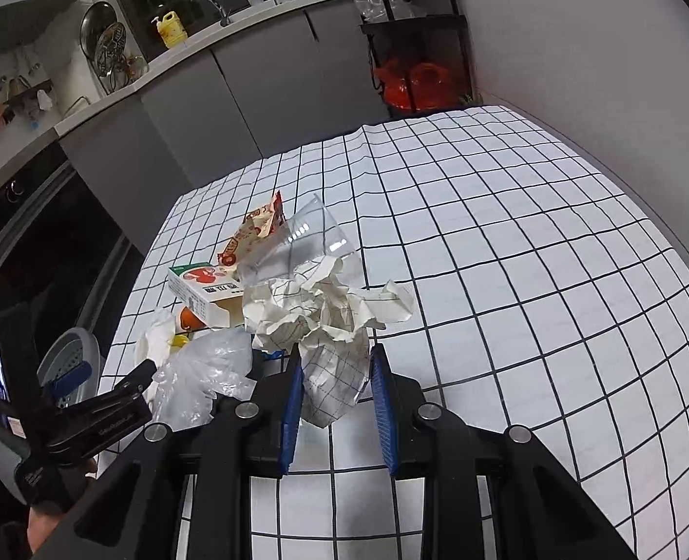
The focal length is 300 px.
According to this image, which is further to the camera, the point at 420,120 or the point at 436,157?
the point at 420,120

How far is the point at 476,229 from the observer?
26.6 centimetres

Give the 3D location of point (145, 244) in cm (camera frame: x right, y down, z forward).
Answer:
(-64.0, -11.8, 81.1)

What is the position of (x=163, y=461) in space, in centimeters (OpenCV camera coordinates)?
(-4.2, 4.2, 5.1)

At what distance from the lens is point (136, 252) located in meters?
0.758

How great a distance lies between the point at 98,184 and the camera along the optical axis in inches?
24.27

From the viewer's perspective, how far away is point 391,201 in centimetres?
32.9

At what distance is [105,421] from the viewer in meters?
0.129

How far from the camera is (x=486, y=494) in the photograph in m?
0.120

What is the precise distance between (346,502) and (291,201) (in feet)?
1.154

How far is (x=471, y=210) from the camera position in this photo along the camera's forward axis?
0.285m

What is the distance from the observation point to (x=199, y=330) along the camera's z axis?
0.281 meters

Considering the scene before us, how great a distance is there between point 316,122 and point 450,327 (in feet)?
3.495

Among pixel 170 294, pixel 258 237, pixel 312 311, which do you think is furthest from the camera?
pixel 170 294

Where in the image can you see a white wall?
(578, 51)

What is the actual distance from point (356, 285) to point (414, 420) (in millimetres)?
186

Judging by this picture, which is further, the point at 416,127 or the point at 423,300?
the point at 416,127

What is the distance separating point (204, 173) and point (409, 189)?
3.606 feet
